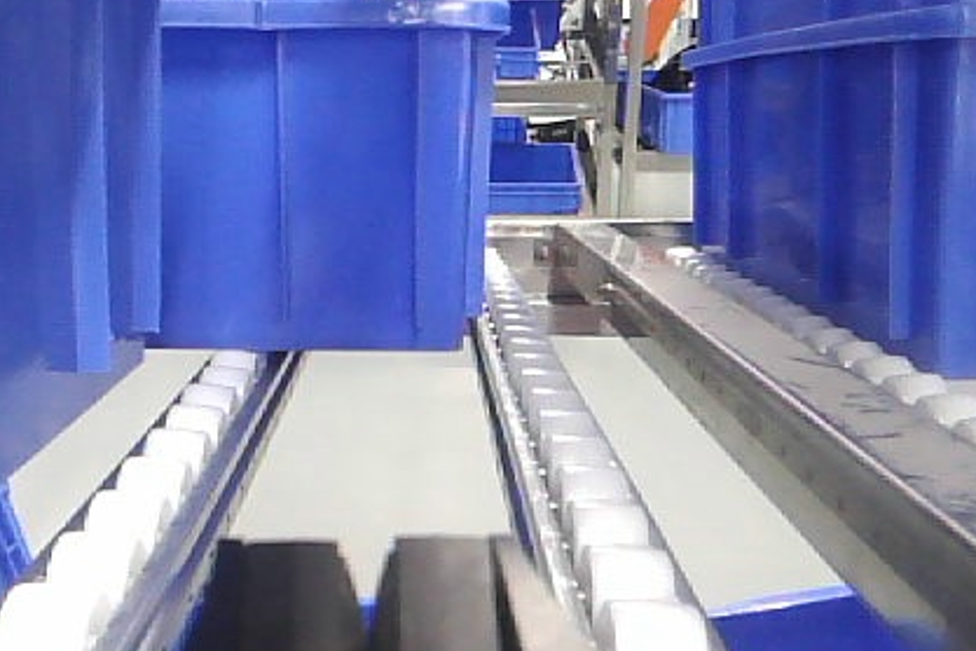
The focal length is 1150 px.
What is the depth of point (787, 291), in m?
0.722
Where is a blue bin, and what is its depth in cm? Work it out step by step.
Position in the image: (328, 122)
Opposite edges: (331, 346), (336, 2)
Size in the image = √((336 - 331)² + (346 - 2)²) = 344 px
Actual size ≈ 17.0 cm
Distance = focal length · actual size / size in the image = 1150 · 17.0 / 344 = 56.8 cm
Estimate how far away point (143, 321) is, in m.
0.496
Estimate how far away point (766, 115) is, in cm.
77.1
